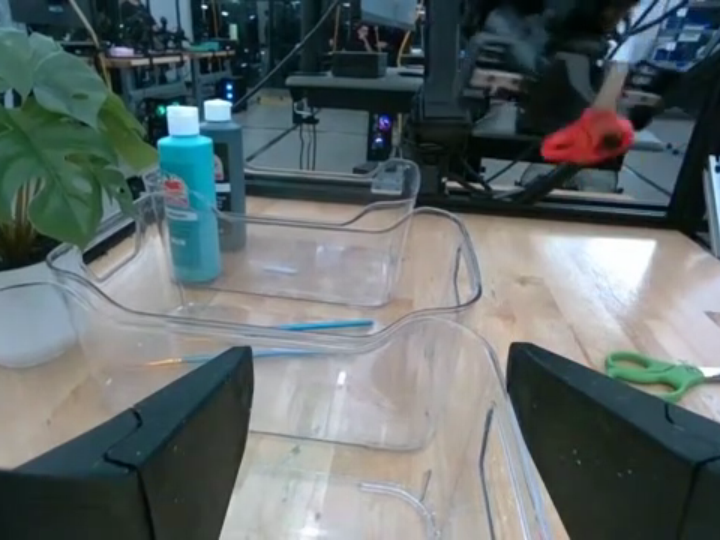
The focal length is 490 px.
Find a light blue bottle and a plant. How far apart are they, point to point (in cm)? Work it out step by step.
Light blue bottle: at (186, 156), depth ≈ 43.2 cm
Plant: at (23, 164), depth ≈ 26.0 cm
Difference in the image plane ≈ 5.9 cm
Depth difference = 43.2 − 26.0 = 17.2 cm
Straight-line distance = √(difference in the image plane² + depth difference²) = √(5.9² + 17.2²) = 18.2 cm
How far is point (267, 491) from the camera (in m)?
0.27
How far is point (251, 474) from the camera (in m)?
0.28
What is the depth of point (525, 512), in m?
0.27
